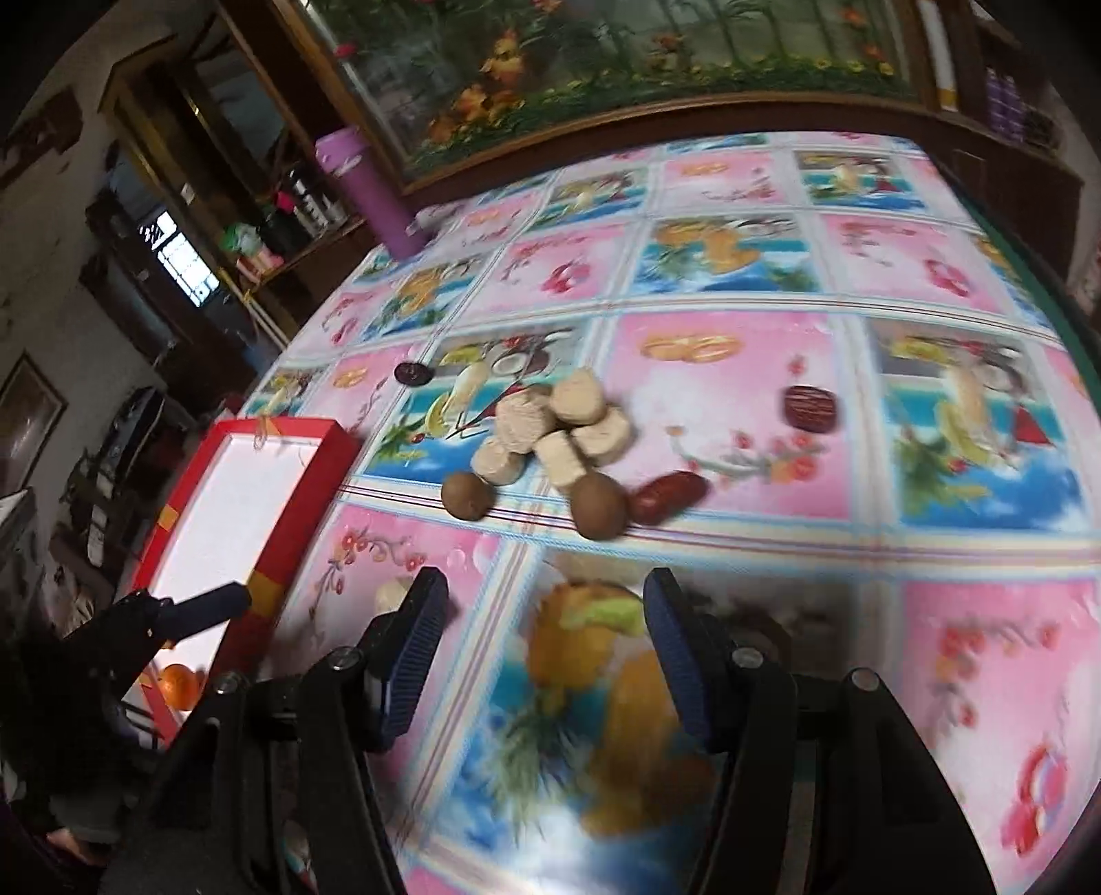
Q: Would a gripper nudging the purple bottle seen at 342,150 straight to the image's vertical midline push it left or right?
A) left
B) right
A: B
Q: In a top-to-bottom list of what's in the photo, would the small round brown fruit seen at 598,498 be placed ahead of the purple bottle seen at 342,150?
A) yes
B) no
A: B
Q: If you slide a card upward over the picture from the bottom, which of the small round brown fruit seen at 598,498 or the purple bottle seen at 342,150 disappears sooner?
A) the small round brown fruit
B) the purple bottle
A: A
Q: Towing the small round brown fruit seen at 598,498 and the purple bottle seen at 342,150 away from the lens together, is the small round brown fruit seen at 598,498 the trailing one?
A) no
B) yes
A: B
Q: Suppose a robot drags the purple bottle seen at 342,150 a little to the left. Relative to the image, is that toward the centre or away from the centre?
A) toward the centre
B) away from the centre
A: B
Q: Would it be correct to say the small round brown fruit seen at 598,498 sits farther from the lens than the purple bottle seen at 342,150?
A) yes
B) no
A: B
